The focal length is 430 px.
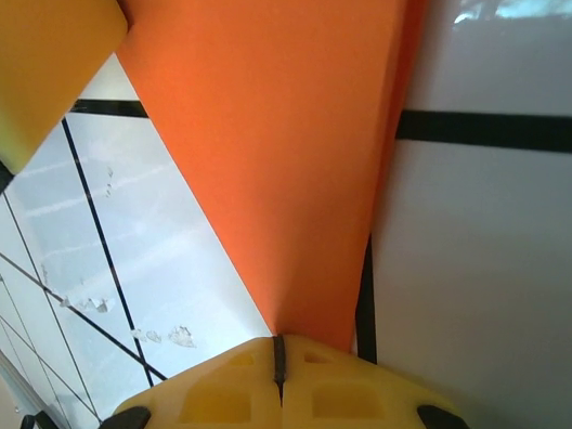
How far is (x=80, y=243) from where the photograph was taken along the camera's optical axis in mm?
159

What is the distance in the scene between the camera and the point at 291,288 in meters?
0.083

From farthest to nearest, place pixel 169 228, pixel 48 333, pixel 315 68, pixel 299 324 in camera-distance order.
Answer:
pixel 48 333, pixel 169 228, pixel 299 324, pixel 315 68

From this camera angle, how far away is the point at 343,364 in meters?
0.077

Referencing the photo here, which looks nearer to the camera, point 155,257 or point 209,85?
point 209,85

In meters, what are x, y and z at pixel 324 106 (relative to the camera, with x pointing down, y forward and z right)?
(-0.015, 0.061, 0.005)

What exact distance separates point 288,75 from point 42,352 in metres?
0.331

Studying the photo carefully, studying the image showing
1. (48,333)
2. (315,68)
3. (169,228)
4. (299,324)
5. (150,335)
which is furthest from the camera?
(48,333)

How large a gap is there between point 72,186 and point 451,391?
0.420ft

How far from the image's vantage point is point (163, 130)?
90 millimetres

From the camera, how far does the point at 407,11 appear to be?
0.049 meters

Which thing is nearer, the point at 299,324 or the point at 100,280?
the point at 299,324

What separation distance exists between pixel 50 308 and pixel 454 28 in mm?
251

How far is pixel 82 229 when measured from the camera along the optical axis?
15.1 cm

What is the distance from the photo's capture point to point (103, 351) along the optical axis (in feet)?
0.653

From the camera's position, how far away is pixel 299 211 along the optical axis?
73mm

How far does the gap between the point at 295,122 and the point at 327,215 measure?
1.6 cm

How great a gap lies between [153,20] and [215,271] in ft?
0.185

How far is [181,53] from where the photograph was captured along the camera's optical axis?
7.5cm

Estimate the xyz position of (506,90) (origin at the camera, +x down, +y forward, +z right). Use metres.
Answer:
(-0.014, 0.047, 0.024)

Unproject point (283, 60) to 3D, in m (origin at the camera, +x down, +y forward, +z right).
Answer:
(-0.023, 0.062, 0.000)

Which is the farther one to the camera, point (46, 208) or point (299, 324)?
point (46, 208)

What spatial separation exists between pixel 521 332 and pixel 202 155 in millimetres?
61
